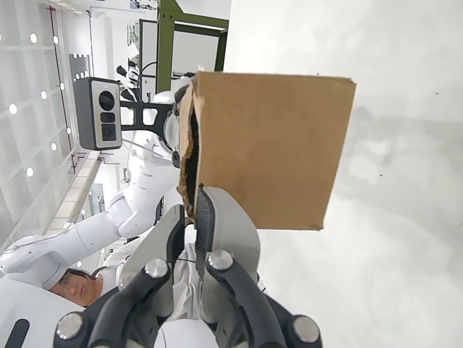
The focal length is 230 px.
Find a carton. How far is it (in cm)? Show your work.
Pixel: (272, 152)
Edge pixels: (261, 229), (269, 74)
Size in the image = √((269 - 261)² + (229 - 74)²) = 155 px
Actual size ≈ 8.2 cm
Depth = focal length × actual size / size in the image = 230 × 8.2 / 155 = 12.2 cm
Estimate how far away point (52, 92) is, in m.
4.424
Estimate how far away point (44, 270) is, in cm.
50.0
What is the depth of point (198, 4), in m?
2.481
